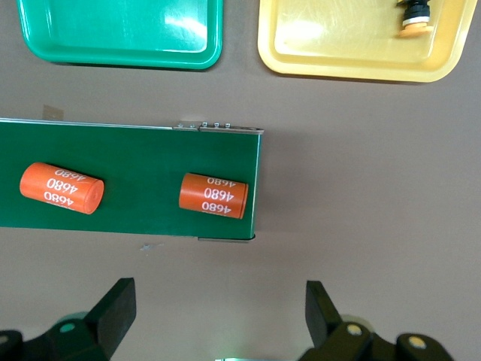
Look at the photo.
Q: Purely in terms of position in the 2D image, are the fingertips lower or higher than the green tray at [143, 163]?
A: In the 2D image, the fingertips appear lower than the green tray at [143, 163].
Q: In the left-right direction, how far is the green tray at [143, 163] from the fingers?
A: Maybe 116 mm left.
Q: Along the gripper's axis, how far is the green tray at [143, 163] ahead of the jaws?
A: Close to 224 mm.
